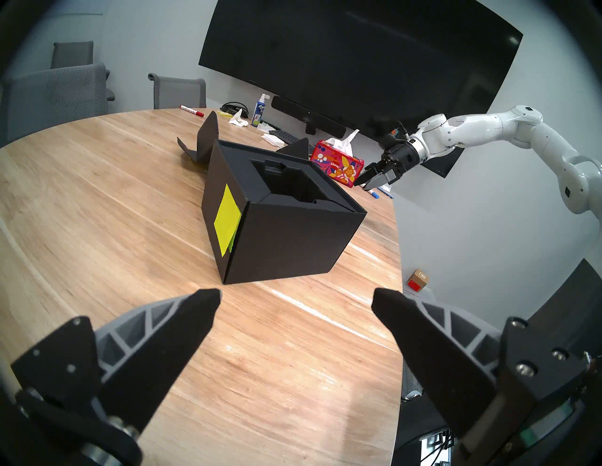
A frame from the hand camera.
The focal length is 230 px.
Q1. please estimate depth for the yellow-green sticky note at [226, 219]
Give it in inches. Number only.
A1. 12.8

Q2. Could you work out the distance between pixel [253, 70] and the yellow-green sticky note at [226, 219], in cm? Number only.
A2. 129.9

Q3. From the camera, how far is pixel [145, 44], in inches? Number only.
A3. 54.6

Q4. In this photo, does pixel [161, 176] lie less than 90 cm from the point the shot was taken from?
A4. yes

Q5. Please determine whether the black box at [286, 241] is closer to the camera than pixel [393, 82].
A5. yes

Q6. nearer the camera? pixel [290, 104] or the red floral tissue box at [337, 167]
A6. red floral tissue box at [337, 167]

